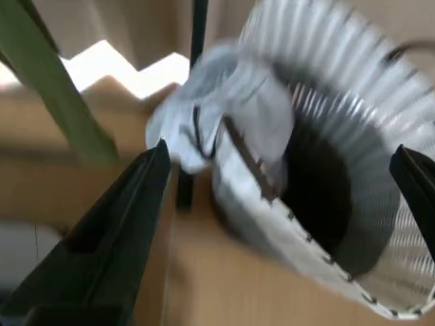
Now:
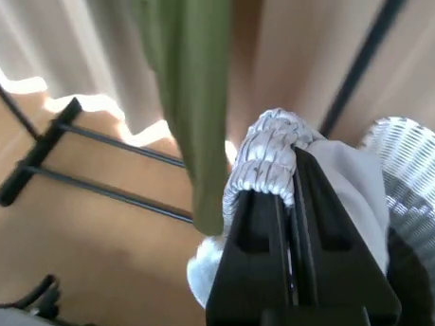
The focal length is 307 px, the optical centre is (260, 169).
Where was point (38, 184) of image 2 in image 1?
out of view
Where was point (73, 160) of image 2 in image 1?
out of view
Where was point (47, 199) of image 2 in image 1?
out of view
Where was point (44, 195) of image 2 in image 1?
out of view
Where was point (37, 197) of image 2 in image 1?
out of view
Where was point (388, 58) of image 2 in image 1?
out of view
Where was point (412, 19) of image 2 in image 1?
out of view
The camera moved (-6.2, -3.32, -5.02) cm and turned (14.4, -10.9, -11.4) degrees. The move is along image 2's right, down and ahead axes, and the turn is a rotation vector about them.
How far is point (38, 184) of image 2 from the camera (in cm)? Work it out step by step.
Match in image 1: out of view, so can't triangulate
Estimated depth ≈ 82.7 cm
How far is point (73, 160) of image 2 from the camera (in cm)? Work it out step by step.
Match in image 1: out of view, so can't triangulate
Estimated depth ≈ 86.9 cm
